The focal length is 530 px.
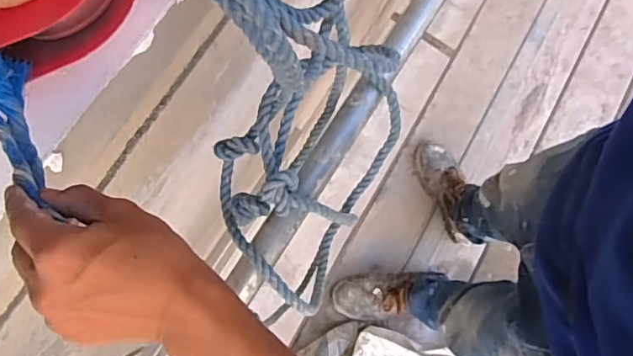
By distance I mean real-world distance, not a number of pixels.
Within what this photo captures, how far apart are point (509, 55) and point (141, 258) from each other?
1.467 m

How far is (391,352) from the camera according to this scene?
133.2 centimetres

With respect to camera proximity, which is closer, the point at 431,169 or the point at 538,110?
the point at 431,169

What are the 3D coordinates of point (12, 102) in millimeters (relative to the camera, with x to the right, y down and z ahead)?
(-224, -55, 362)

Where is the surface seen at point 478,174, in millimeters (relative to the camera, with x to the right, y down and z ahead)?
(426, -14, 1498)

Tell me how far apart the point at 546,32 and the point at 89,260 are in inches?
60.78

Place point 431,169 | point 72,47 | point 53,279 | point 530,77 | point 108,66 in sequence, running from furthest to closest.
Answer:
point 530,77 → point 431,169 → point 108,66 → point 72,47 → point 53,279

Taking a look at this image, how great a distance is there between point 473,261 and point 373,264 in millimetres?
255

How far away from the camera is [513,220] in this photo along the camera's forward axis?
86.5 centimetres

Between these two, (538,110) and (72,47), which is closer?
(72,47)

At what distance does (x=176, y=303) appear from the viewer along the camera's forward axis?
29.5cm

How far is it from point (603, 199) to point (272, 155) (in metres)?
0.459

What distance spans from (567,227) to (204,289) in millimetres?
382

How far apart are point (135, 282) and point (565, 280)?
40.4 centimetres

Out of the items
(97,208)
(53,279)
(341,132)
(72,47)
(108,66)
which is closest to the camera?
(53,279)

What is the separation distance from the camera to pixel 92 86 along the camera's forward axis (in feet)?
1.405

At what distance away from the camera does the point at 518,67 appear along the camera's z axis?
156.3 centimetres

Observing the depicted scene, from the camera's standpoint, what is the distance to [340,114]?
89.1 cm

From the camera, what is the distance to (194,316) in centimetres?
29.5

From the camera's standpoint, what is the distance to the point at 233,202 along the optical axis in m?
0.849

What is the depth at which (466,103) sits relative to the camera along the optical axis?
1525mm

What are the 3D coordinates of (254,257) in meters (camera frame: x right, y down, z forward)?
(-0.097, 0.119, 0.814)
